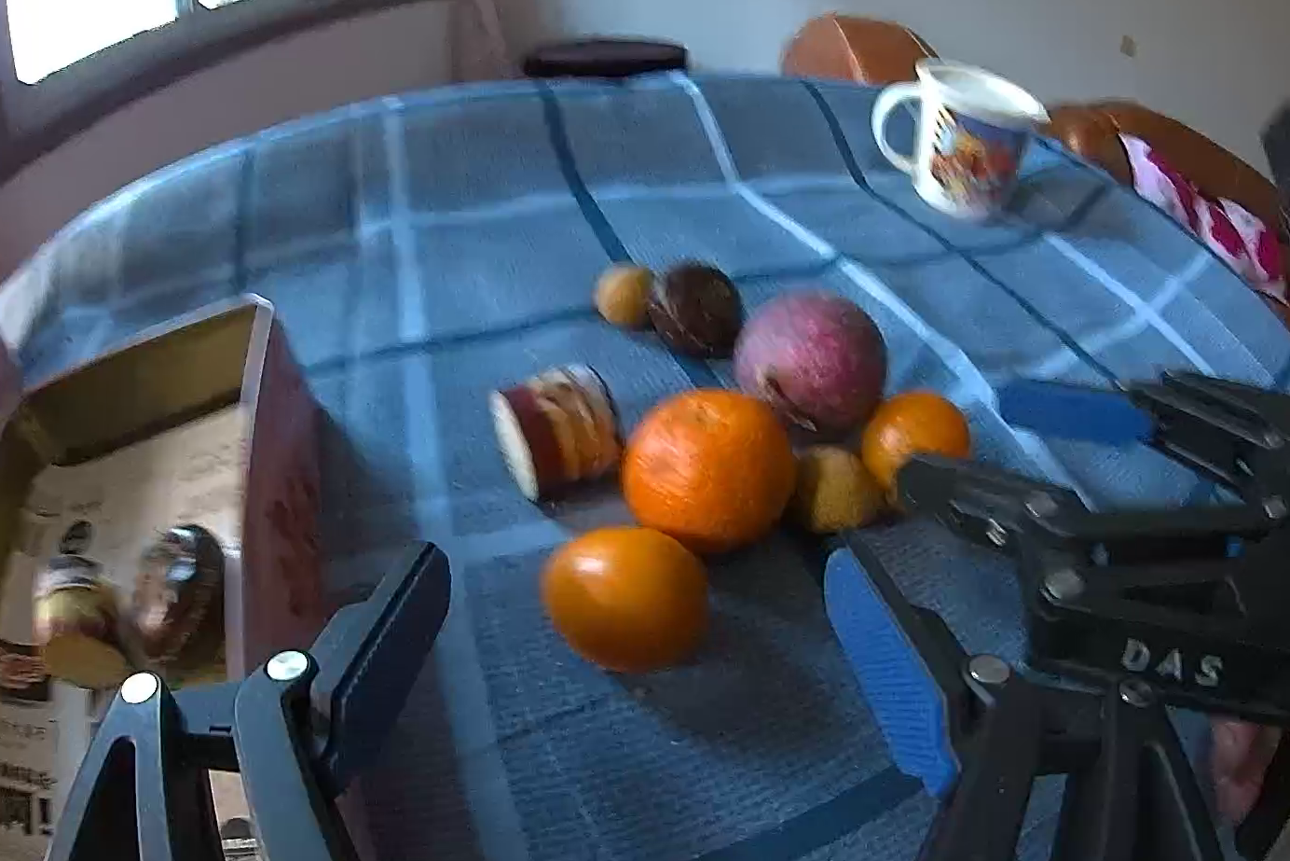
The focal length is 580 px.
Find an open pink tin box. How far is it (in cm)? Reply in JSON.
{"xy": [275, 462], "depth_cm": 13.8}
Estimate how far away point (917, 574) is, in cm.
15.3
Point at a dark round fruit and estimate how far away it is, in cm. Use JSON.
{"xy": [696, 308], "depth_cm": 21.7}
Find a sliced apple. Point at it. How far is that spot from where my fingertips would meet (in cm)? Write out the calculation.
Where the fingertips would meet: pixel (632, 544), depth ≈ 13.1 cm
Sliced apple: pixel (559, 429), depth ≈ 15.8 cm
Ahead = object depth - fingertip depth = 15.8 - 13.1 = 2.7 cm
Right of the fingertips ≈ -2.0 cm
Down from the fingertips ≈ -2.5 cm
Total distance = sqrt(ahead^2 + right^2 + down^2) = sqrt(2.7^2 + (-2.0)^2 + (-2.5)^2) = 4.2 cm
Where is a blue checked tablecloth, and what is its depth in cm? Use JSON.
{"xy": [536, 201], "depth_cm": 31.6}
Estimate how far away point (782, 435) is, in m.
0.156
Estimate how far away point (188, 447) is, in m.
0.180
